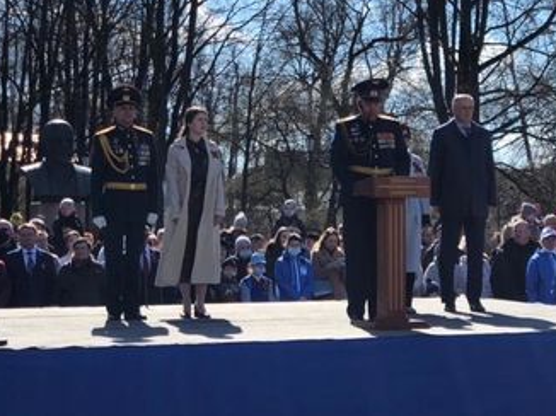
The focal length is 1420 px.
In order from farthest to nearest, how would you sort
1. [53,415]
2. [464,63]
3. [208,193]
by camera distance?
[464,63] > [208,193] > [53,415]

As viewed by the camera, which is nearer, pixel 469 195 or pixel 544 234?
pixel 469 195

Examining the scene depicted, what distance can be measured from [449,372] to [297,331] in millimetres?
1154

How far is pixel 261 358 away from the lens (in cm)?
981

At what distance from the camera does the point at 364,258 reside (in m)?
11.4

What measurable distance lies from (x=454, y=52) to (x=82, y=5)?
9.24 meters

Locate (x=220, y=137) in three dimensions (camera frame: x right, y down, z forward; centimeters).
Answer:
(-175, -217, 4367)

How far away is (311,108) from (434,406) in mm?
35446

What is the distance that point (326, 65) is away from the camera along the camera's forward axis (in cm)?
4443

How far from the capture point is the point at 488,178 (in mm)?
12386

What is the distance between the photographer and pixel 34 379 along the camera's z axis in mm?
9243

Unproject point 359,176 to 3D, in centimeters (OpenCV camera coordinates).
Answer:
(65, -25, 1137)

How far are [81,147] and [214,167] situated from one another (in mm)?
22656

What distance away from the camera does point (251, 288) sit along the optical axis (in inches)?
705

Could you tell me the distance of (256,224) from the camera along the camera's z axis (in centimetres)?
5241

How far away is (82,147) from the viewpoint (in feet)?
113

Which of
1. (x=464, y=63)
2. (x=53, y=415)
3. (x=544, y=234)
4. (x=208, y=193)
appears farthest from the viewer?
(x=464, y=63)

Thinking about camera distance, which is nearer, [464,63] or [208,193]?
[208,193]

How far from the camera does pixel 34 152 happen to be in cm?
3935

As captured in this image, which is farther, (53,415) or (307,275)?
(307,275)

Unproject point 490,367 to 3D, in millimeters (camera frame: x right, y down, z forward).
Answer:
(1559, 1171, 10442)

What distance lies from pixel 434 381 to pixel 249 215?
136 feet

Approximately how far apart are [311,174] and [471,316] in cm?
3675
